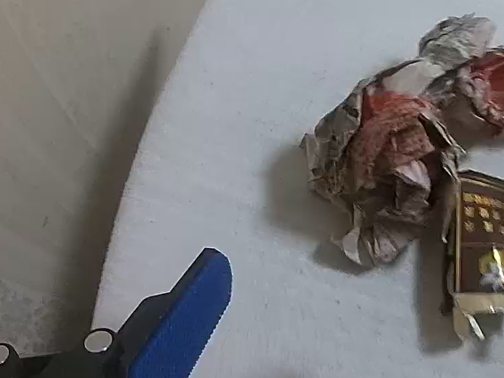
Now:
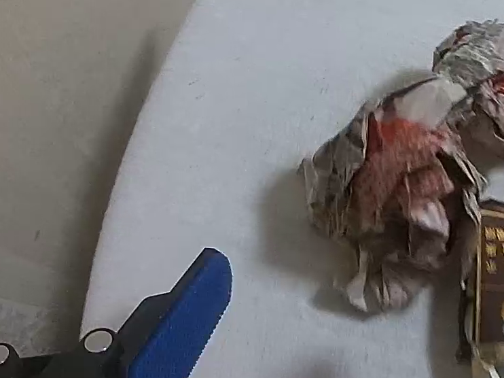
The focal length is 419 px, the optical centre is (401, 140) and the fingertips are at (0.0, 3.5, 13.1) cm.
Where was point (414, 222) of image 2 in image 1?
[400, 177]
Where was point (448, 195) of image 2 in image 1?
[429, 154]
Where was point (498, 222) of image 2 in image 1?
[476, 189]
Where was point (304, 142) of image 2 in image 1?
[305, 121]
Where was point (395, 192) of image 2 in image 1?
[384, 149]
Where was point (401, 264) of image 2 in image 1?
[390, 219]
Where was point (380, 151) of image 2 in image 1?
[372, 118]
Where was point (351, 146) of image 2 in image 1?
[348, 116]
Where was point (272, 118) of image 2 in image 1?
[277, 101]
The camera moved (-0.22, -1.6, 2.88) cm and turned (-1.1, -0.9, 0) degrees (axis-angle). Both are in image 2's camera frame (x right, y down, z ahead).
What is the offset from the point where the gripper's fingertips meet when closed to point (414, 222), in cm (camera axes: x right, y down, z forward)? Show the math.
Same point in image 1: (400, 177)
Lens distortion: small
Corrected for the turn = (400, 177) rotated by (1.1, 0.9, 0) degrees = (407, 169)
Shift in y = 169 − 222 = -53 px
Pixels from centre = 169 − 140 = 29 px
Depth = (focal length × move down − pixels from centre × move ahead) / shift = (419 × (-1.6) − 29 × 2.88) / (-53) = (-670.4 − 83.52) / (-53) = -753.92 / (-53) = 14.2 cm
Right of the camera = (x − centre x) × depth / focal length = (414 − 401) × 14.2 / 419 = 0.4 cm
Down from the camera = (y − centre y) × depth / focal length = (222 − 140) × 14.2 / 419 = 2.8 cm
Offset = (right, down, depth) − fingertips = (0.4, 2.8, 14.2) − (0.0, 3.5, 13.1) = (0.4, -0.7, 1.1) cm
Between the fingers? maybe
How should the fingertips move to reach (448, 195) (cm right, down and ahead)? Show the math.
Same point in image 1: (429, 154)
Lens distortion: small
Corrected for the turn = (429, 154) rotated by (1.1, 0.9, 0) degrees = (436, 146)
Shift in y = 146 − 195 = -49 px
Pixels from centre = 146 − 140 = 6 px
Depth = (focal length × move down − pixels from centre × move ahead) / shift = (419 × (-1.6) − 6 × 2.88) / (-49) = (-670.4 − 17.28) / (-49) = -687.68 / (-49) = 14.0 cm
Right of the camera = (x − centre x) × depth / focal length = (448 − 401) × 14.0 / 419 = 1.6 cm
Down from the camera = (y − centre y) × depth / focal length = (195 − 140) × 14.0 / 419 = 1.8 cm
Offset = (right, down, depth) − fingertips = (1.6, 1.8, 14.0) − (0.0, 3.5, 13.1) = (1.6, -1.7, 0.9) cm
Between the fingers? maybe
